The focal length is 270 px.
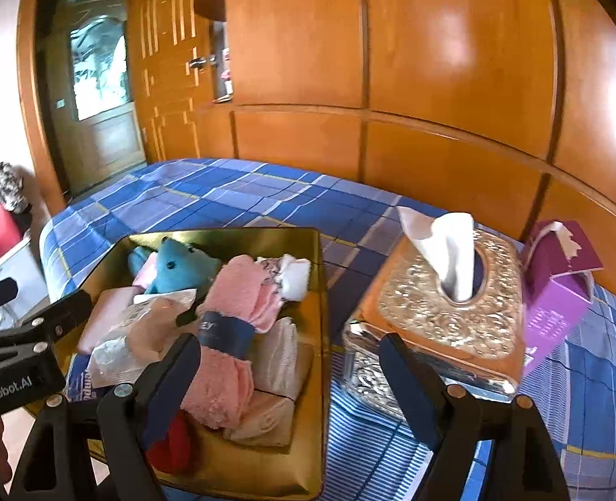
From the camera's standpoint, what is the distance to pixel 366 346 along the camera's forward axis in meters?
0.148

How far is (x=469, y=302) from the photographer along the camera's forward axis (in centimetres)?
14.4

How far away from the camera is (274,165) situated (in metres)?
0.650

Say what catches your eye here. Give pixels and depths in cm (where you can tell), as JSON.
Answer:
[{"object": "pink roll", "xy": [234, 301], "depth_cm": 18.4}, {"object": "purple carton", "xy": [560, 288]}]

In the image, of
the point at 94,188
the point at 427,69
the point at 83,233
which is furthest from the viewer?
the point at 94,188

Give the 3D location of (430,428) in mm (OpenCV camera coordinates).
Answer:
(38, 52, 61)

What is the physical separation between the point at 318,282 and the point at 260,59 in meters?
0.585

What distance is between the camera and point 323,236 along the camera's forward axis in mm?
388

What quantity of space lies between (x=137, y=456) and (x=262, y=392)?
0.475ft

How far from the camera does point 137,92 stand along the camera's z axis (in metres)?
1.377

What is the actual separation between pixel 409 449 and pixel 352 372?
0.283ft

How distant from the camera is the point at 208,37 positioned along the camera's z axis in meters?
0.935

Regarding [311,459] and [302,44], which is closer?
[311,459]

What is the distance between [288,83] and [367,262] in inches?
18.07

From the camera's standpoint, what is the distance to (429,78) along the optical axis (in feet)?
1.242

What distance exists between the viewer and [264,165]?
2.159ft

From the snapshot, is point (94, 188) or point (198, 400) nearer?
point (198, 400)

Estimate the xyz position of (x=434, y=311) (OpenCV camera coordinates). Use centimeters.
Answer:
(7.6, 3.5, 14.4)
